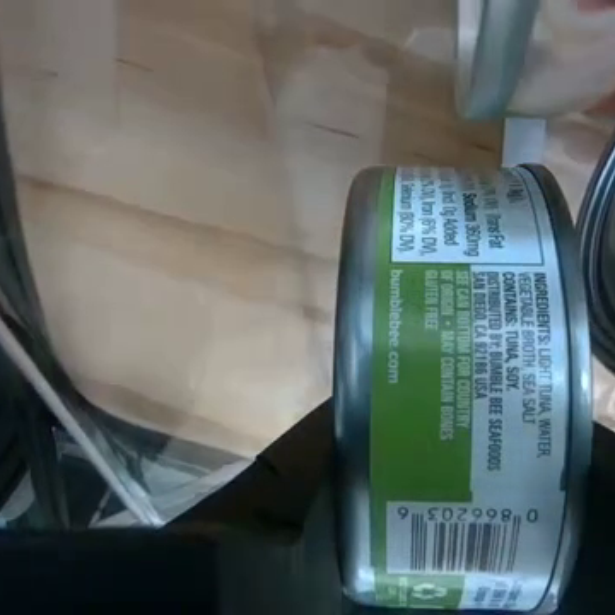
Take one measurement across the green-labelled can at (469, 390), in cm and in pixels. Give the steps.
Physical span ≈ 3.4 cm
Edge pixels: (335, 390), (590, 390)
Apparent span = 590 − 335 = 255 px
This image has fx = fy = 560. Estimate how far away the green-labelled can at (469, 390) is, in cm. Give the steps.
Depth = focal length × physical span / apparent span = 560 × 3.4 / 255 = 7.5 cm
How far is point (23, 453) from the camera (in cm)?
22.0
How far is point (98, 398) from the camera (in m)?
0.242
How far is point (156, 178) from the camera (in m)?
0.158
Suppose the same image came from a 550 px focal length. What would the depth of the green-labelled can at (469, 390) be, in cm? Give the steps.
Depth = focal length × physical span / apparent span = 550 × 3.4 / 255 = 7.3 cm
